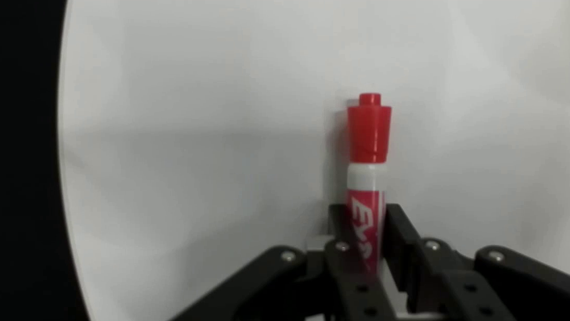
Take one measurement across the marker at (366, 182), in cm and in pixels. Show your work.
Physical size ≈ 1.6 cm
Edges: (347, 182), (385, 183)
Size in the image = √((385 - 347)² + (183 - 182)²) = 38 px
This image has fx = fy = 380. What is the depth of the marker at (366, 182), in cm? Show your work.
Depth = focal length · physical size / size in the image = 380 · 1.6 / 38 = 16.0 cm
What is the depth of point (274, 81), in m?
0.170
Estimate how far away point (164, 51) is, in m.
0.168
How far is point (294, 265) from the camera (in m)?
0.116
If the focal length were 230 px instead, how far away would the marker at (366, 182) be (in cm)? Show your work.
Depth = focal length · physical size / size in the image = 230 · 1.6 / 38 = 9.7 cm
